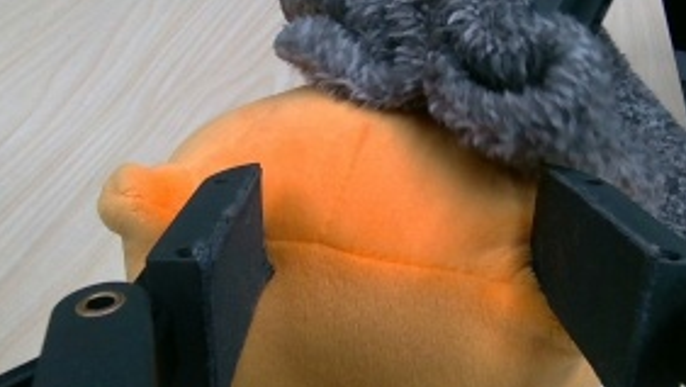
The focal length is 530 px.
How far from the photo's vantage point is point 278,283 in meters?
0.09

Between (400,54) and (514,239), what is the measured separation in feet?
0.15

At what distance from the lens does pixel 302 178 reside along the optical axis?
0.10 metres

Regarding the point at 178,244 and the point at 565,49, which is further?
the point at 565,49

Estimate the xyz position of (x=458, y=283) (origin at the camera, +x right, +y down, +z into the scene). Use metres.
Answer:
(0.019, 0.015, 0.089)

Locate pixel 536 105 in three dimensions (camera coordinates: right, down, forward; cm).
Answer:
(3.6, -1.6, 9.7)

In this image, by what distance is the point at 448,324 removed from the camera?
0.09 metres

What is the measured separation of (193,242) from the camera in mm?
69

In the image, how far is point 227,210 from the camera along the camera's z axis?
77 millimetres

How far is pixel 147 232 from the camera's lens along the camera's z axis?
0.10 meters

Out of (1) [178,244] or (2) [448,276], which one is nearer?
(1) [178,244]

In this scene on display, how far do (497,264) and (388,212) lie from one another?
0.069ft

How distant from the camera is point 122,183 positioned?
9.9 cm

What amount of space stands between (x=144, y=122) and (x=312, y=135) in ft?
0.72

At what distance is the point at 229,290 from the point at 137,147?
0.749ft

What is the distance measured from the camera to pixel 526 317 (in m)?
0.09

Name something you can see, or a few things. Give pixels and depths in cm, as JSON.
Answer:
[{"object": "grey fuzzy cloth", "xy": [470, 35], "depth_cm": 10.0}, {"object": "plush toy", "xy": [385, 290], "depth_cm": 8.9}]

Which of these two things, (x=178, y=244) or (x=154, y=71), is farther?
(x=154, y=71)
